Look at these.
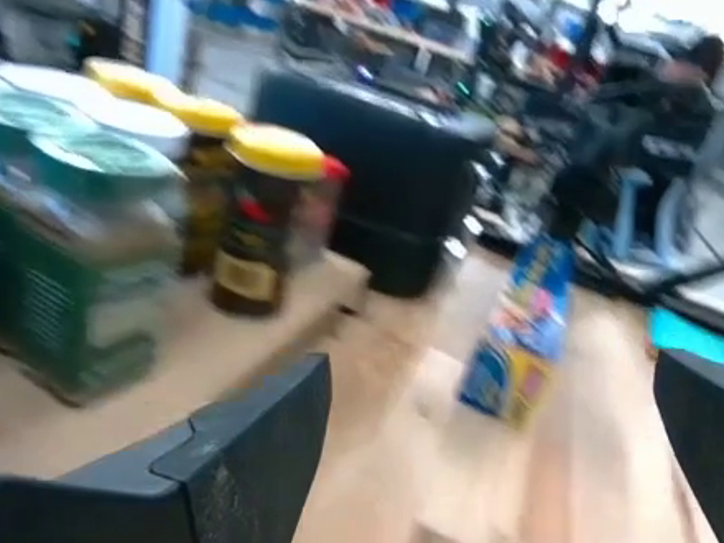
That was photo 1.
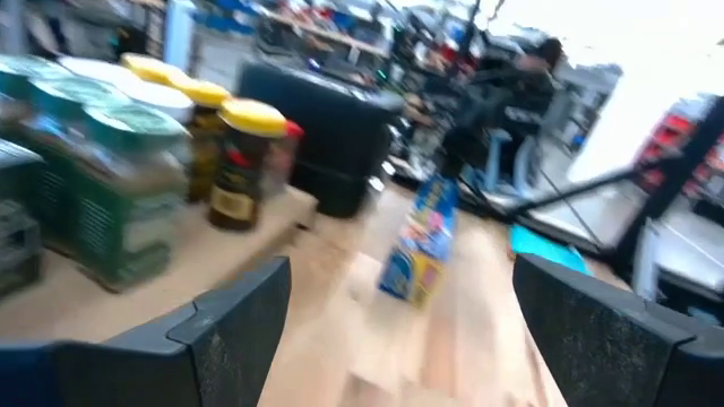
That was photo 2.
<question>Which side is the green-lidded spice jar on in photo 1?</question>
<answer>Left</answer>
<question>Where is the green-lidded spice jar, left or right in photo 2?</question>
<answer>Left</answer>
